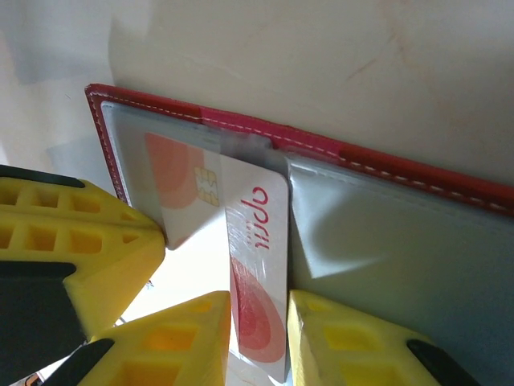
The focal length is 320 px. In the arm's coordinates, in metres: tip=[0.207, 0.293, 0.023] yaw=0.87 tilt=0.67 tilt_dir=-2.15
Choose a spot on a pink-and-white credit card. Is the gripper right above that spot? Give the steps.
Pink-and-white credit card: pixel (255, 241)
Going straight down, the gripper lands at: (263, 302)
Error right in the picture ≈ -0.003 m
Error up in the picture ≈ 0.021 m
Picture right, in the arm's axes = (cos(yaw), sin(yaw)) = (cos(0.87), sin(0.87)) = (0.645, 0.764)
Picture up, in the arm's axes = (-sin(yaw), cos(yaw)) = (-0.764, 0.645)
Move = error right × picture right + error up × picture up = -0.003 × (0.645, 0.764) + 0.021 × (-0.764, 0.645) = (-0.018, 0.011) m
Target = tip + move = (0.207, 0.293) + (-0.018, 0.011) = (0.189, 0.304) m
Distance to move = √((-0.018)² + 0.011²) = 0.021 m
Lined up (within 0.02 m)? 0.021 ≥ 0.02, so no
